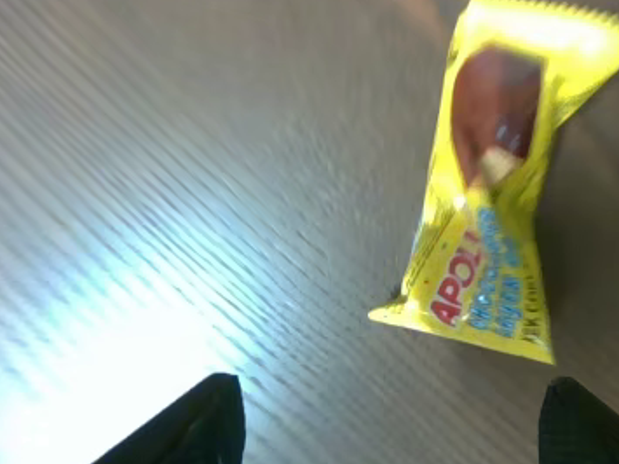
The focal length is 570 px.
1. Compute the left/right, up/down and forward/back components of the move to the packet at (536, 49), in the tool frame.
1.7 inches to the right, then 1.6 inches up, then 3.9 inches forward.
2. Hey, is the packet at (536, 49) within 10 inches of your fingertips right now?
Yes.
